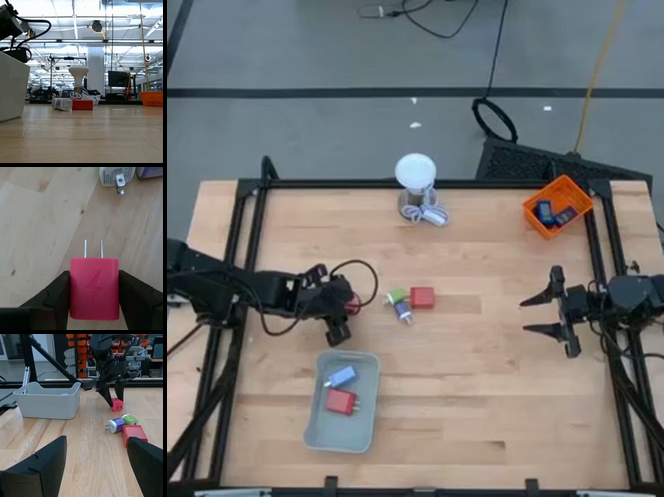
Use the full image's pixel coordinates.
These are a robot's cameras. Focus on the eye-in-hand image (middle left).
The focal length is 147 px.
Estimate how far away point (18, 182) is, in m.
0.156
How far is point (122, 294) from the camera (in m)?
0.089
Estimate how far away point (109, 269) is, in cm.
9.2
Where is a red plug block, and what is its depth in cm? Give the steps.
Position in the image: (94, 289)
Edge pixels: (94, 258), (94, 319)
Size in pixels = 319 − 258 = 61 px
Actual size ≈ 3.7 cm
Distance = focal length × actual size ÷ size in pixels = 147 × 3.7 ÷ 61 = 8.9 cm
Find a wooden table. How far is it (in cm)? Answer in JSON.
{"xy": [0, 248], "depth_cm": 13.9}
